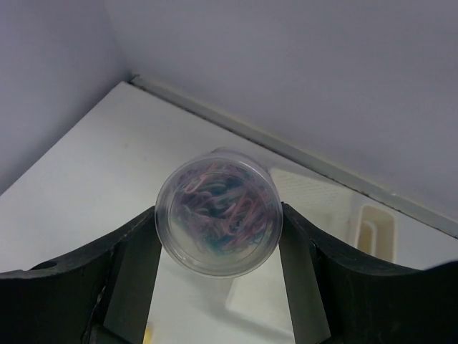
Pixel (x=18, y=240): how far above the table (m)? Pixel (x=18, y=240) is 0.000 metres above the table.
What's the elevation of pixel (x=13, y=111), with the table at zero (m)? Relative to the table, the height of pixel (x=13, y=111) is 0.090 metres.
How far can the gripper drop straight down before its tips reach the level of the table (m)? The tool tip's height over the table is 0.317 metres.
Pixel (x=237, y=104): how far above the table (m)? Relative to the table, the height of pixel (x=237, y=104) is 0.036 metres.
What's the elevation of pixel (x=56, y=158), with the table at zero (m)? Measured up from the table, pixel (x=56, y=158) is at 0.000 metres.
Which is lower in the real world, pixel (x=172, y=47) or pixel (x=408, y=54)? The one that's lower is pixel (x=172, y=47).
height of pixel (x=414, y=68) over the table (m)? Relative to the table, the height of pixel (x=414, y=68) is 0.225 metres.
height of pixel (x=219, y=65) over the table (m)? Pixel (x=219, y=65) is 0.116 metres above the table.
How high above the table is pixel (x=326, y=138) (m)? Measured up from the table, pixel (x=326, y=138) is at 0.045 metres.
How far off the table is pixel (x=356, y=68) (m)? Relative to the table, the height of pixel (x=356, y=68) is 0.200 metres.
